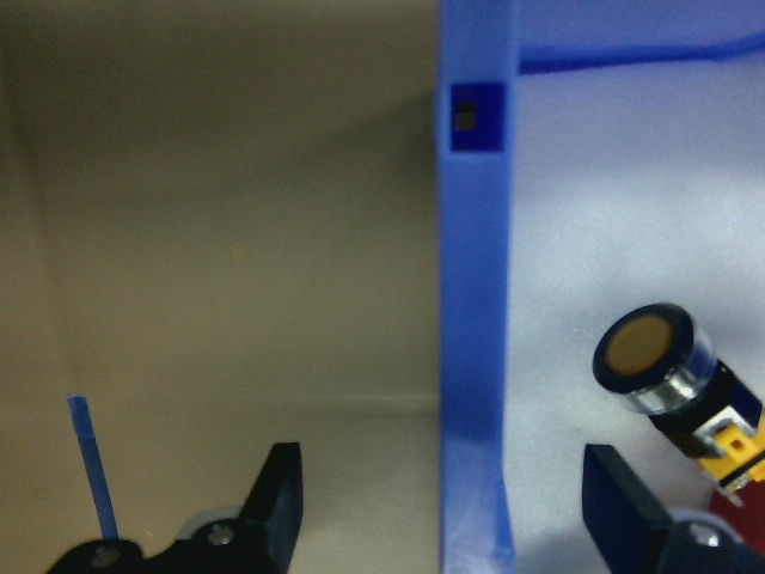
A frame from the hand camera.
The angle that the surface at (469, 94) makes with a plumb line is 64°.
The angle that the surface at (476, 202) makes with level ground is 4°.
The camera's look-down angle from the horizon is 72°.
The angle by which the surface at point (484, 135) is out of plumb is 64°.
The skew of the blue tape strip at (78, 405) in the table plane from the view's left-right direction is 86°.
